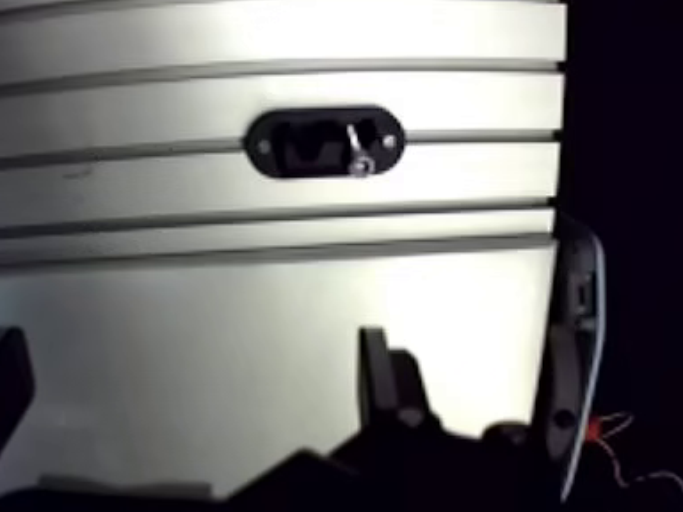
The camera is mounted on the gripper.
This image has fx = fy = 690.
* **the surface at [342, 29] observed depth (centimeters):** 42.2
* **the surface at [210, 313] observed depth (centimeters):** 47.1
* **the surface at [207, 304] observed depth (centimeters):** 46.8
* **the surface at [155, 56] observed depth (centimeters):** 41.0
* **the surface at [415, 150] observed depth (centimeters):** 45.8
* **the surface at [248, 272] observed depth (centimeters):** 46.3
